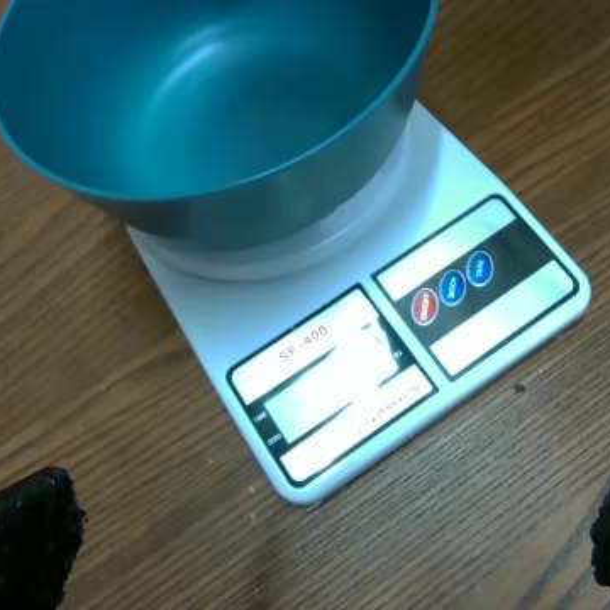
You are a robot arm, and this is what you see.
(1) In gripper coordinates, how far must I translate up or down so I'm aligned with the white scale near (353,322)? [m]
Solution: down: 0.034
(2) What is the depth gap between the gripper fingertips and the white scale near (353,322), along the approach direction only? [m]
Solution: 0.132
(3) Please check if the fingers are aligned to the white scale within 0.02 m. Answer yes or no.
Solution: no
